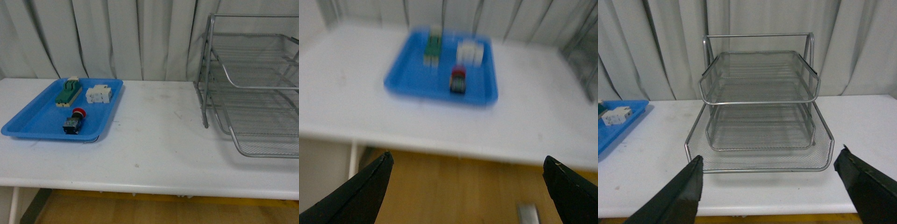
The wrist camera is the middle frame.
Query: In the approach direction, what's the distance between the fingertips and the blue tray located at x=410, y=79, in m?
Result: 0.390 metres.
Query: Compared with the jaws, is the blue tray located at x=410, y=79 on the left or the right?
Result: From what I can see, left.
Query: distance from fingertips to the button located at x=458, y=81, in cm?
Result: Looks like 35.1 centimetres.
